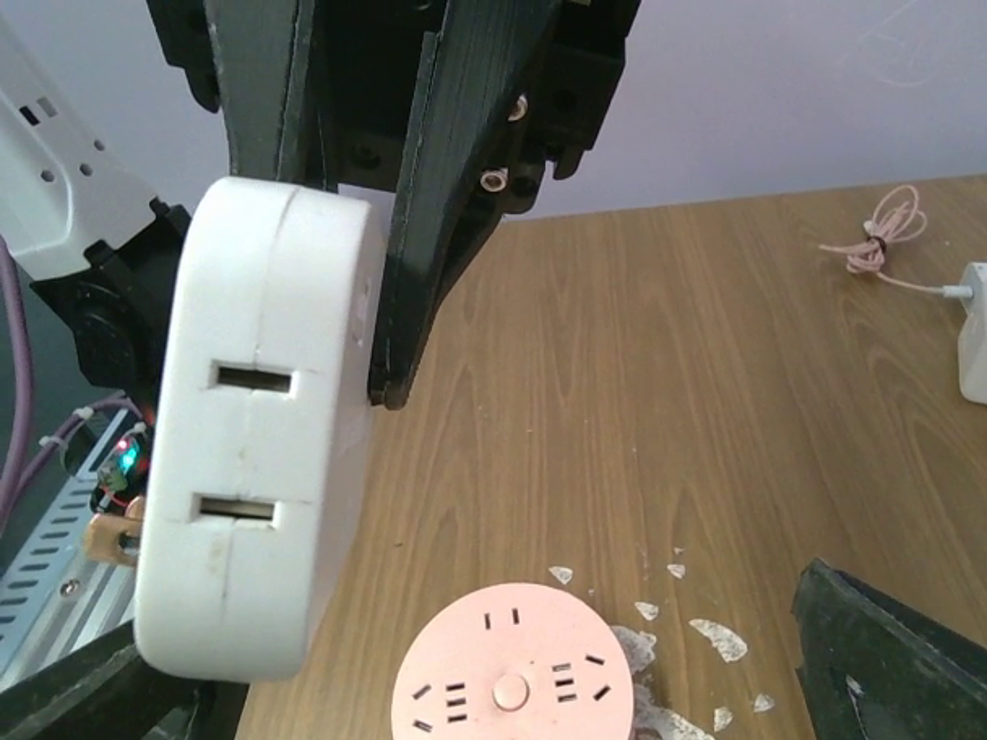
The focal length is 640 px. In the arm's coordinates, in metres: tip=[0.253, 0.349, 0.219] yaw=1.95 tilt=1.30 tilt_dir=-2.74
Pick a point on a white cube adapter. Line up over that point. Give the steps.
White cube adapter: at (265, 409)
Where the gripper would land: below the picture
Gap right in the picture ≈ -0.020 m
Gap up in the picture ≈ -0.005 m, ignoring height (the point only appears above the landing spot because of the viewpoint)
Picture right, in the arm's axes = (cos(yaw), sin(yaw)) = (cos(1.95), sin(1.95)) = (-0.370, 0.929)
Picture up, in the arm's axes = (-sin(yaw), cos(yaw)) = (-0.929, -0.370)
Move = gap right * picture right + gap up * picture up = -0.020 * (-0.370, 0.929) + (-0.005) * (-0.929, -0.370) = (0.012, -0.017) m
Target = tip + move = (0.253, 0.349) + (0.012, -0.017) = (0.265, 0.332) m
Distance to move = sqrt(0.012^2 + (-0.017)^2) = 0.021 m
Lined up already (within 0.02 m)? 0.021 >= 0.02, so no
